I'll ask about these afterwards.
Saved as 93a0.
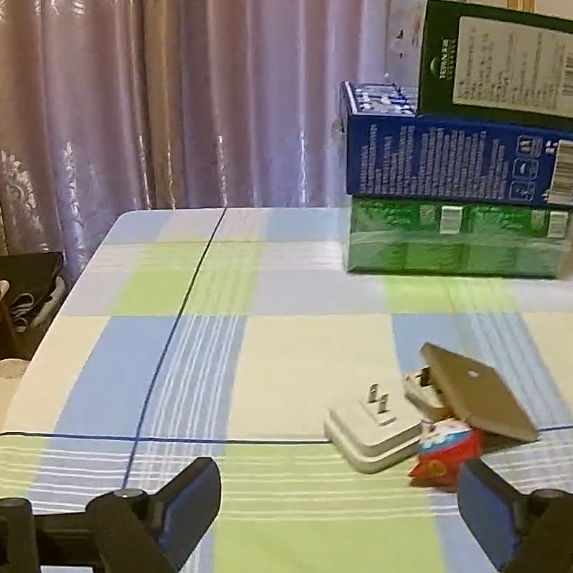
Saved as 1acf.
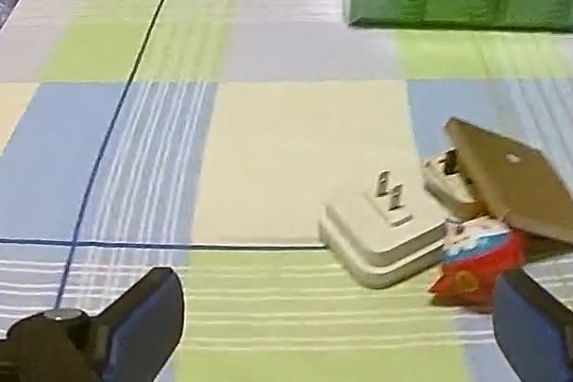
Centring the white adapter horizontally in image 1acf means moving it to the left.
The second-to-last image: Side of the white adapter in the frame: right.
